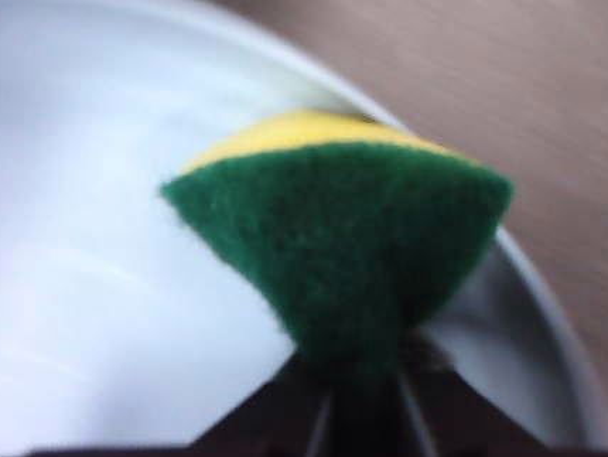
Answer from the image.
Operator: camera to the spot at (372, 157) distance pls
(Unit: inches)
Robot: 4.0 inches.
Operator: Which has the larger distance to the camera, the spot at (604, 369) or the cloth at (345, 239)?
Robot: The spot at (604, 369).
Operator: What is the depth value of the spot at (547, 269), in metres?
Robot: 0.273 metres.
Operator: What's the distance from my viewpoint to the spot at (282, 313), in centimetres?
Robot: 10.4 centimetres.
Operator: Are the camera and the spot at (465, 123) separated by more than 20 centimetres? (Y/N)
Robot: Y.
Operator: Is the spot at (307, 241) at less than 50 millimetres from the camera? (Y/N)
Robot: N.
